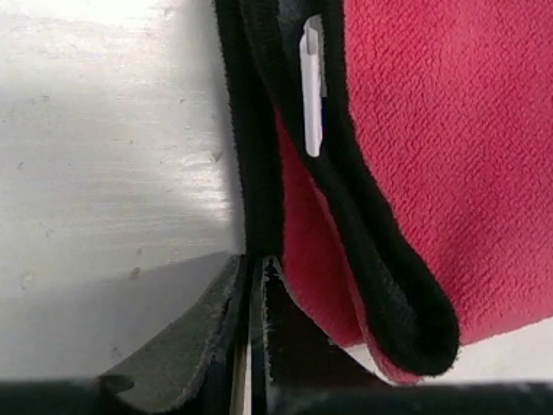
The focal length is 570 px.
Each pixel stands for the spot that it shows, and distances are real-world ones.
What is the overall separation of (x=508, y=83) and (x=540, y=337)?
0.103 meters

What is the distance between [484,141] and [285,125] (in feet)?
0.184

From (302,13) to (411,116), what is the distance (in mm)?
38

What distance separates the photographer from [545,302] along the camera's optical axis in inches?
6.53

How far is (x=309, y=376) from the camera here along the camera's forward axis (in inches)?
3.00

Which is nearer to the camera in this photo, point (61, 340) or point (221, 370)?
point (221, 370)

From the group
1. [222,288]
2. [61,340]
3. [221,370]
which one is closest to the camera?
[221,370]

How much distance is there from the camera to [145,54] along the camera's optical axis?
133mm

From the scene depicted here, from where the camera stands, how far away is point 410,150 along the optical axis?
5.68 inches

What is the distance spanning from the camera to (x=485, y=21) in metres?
0.147

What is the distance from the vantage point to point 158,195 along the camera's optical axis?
0.142m

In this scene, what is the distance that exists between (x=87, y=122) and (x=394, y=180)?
0.250 ft

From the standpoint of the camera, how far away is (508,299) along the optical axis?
160 mm

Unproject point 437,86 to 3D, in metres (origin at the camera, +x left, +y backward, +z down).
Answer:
(-0.042, -0.144, -0.031)

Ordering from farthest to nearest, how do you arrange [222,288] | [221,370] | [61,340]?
[61,340] > [222,288] > [221,370]

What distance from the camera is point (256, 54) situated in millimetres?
133

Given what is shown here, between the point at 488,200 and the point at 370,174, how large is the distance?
4.1cm

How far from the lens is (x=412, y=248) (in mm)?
138

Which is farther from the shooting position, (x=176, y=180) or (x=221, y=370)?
(x=176, y=180)

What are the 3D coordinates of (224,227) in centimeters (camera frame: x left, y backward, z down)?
(1.4, -15.1, 0.5)

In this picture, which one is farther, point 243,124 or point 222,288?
point 243,124

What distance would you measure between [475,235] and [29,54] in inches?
4.77

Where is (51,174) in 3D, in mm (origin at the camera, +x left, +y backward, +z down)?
(52, -131, -8)
